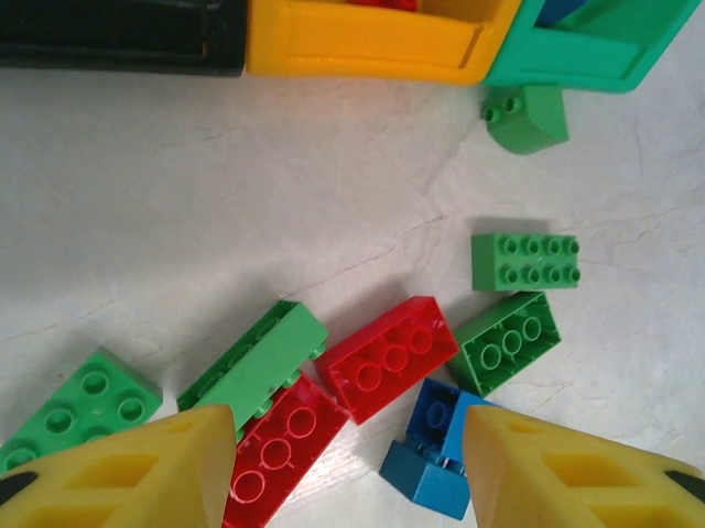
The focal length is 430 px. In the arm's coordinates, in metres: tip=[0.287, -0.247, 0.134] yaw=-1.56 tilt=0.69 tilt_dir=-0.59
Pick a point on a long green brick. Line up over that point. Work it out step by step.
Long green brick: at (262, 363)
Spot straight below the gripper: (258, 374)
Gap right in the image ~ 0.002 m
Gap up in the image ~ 0.004 m
Image right, in the arm's axes = (cos(yaw), sin(yaw)) = (cos(-1.56), sin(-1.56)) = (0.011, -1.000)
Image up, in the arm's axes = (-sin(yaw), cos(yaw)) = (1.000, 0.011)
Move = gap right * image right + gap up * image up = 0.002 * (0.011, -1.000) + 0.004 * (1.000, 0.011) = (0.004, -0.002) m
Goal = tip + move = (0.287, -0.247) + (0.004, -0.002) = (0.291, -0.249) m
Distance to move = sqrt(0.004**2 + (-0.002)**2) = 0.004 m
Lined up already (within 0.02 m)? 0.004 < 0.02, so yes
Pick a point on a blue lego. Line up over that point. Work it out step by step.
Blue lego: at (430, 479)
Spot straight below the gripper: (258, 374)
Gap right in the image ~ 0.080 m
Gap up in the image ~ -0.053 m
Image right, in the arm's axes = (cos(yaw), sin(yaw)) = (cos(-1.56), sin(-1.56)) = (0.011, -1.000)
Image up, in the arm's axes = (-sin(yaw), cos(yaw)) = (1.000, 0.011)
Move = gap right * image right + gap up * image up = 0.080 * (0.011, -1.000) + (-0.053) * (1.000, 0.011) = (-0.052, -0.081) m
Goal = tip + move = (0.287, -0.247) + (-0.052, -0.081) = (0.235, -0.328) m
Distance to move = sqrt((-0.052)**2 + (-0.081)**2) = 0.096 m
Lined up already (within 0.02 m)? 0.096 >= 0.02, so no
